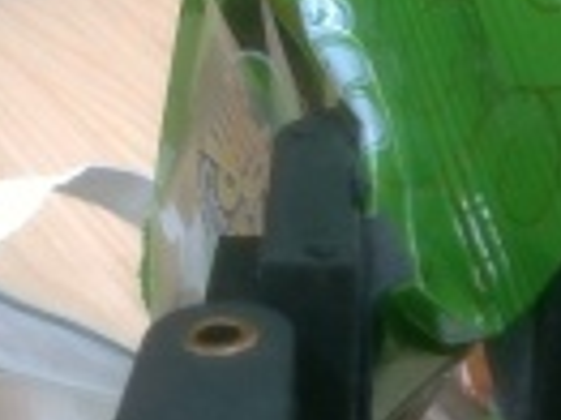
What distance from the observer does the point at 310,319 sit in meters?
0.078

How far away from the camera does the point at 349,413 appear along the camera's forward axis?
3.15 inches

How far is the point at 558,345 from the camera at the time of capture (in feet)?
0.257

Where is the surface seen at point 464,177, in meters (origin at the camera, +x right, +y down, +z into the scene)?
(0.017, -0.003, 0.087)

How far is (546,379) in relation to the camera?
0.261 ft

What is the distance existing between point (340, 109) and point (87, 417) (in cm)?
29.1

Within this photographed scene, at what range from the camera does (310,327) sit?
7.8 centimetres

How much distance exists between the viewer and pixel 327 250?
0.257 ft

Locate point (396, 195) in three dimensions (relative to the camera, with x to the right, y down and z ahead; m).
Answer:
(0.012, -0.002, 0.094)

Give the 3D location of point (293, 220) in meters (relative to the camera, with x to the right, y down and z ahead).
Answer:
(0.001, 0.001, 0.083)

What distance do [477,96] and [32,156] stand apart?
18.53 inches

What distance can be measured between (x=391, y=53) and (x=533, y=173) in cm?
2.4

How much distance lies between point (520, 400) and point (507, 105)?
27 millimetres

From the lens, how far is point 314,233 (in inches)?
3.19

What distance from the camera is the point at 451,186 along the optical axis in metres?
0.088

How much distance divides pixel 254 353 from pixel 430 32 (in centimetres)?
4.0

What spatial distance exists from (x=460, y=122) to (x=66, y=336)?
0.636 feet

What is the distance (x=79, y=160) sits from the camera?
53.2 cm
